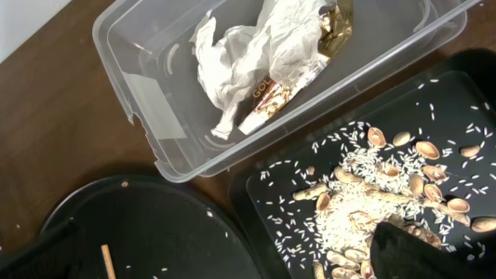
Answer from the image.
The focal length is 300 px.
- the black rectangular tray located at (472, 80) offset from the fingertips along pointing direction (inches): 8.1
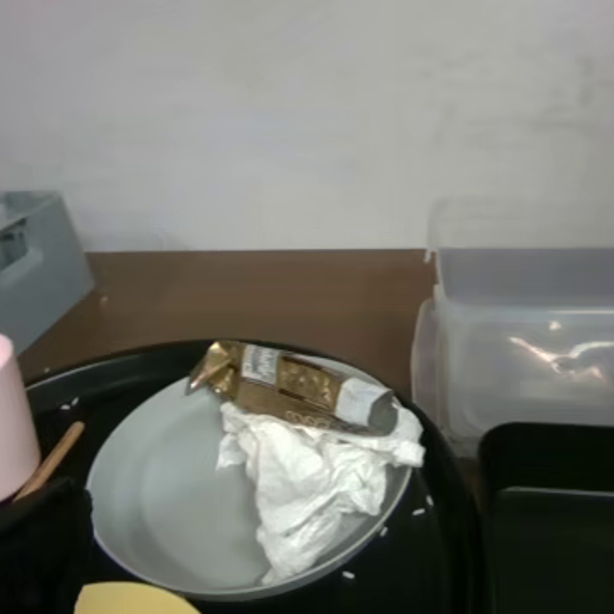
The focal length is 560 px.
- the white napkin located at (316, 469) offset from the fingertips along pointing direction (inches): 6.1
